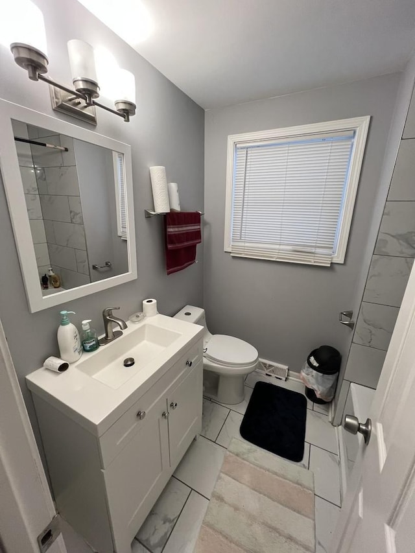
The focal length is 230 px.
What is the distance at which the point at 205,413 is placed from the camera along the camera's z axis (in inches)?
70.8

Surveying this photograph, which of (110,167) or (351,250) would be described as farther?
(351,250)

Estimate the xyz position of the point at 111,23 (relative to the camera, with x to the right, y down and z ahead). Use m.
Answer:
(-0.44, -1.17, 1.04)

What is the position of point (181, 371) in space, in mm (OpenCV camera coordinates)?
(-139, 514, 1226)

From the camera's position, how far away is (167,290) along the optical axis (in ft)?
5.75

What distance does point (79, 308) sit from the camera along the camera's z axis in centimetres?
112

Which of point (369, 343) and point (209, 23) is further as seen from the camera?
point (369, 343)

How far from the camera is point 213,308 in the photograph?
235cm

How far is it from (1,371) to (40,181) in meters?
0.85

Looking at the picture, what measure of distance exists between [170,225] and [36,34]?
969 millimetres

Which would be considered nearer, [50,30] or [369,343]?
[50,30]

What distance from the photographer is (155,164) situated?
4.76 ft

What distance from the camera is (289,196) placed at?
70.9 inches

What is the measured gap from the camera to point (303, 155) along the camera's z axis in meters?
1.69

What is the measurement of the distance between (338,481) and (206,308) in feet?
5.18

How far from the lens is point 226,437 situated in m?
1.61

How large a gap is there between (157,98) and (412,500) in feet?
6.27

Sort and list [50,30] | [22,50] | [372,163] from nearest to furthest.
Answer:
[22,50]
[50,30]
[372,163]

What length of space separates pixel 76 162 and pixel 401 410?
143cm

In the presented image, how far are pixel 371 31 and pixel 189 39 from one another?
0.87 metres

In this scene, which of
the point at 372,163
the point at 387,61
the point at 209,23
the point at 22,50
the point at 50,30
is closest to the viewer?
the point at 22,50

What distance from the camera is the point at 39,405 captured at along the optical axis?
0.97 metres

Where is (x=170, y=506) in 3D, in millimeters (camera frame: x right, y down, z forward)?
(-204, 1260, 1235)
